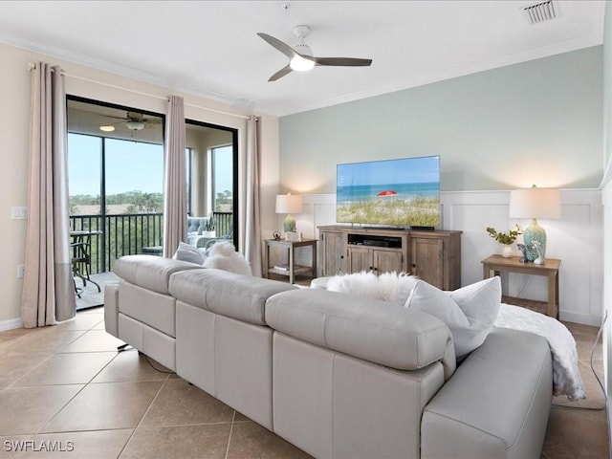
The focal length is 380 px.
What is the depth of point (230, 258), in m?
2.523
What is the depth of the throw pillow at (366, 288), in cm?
156.8
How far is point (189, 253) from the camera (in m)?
2.816
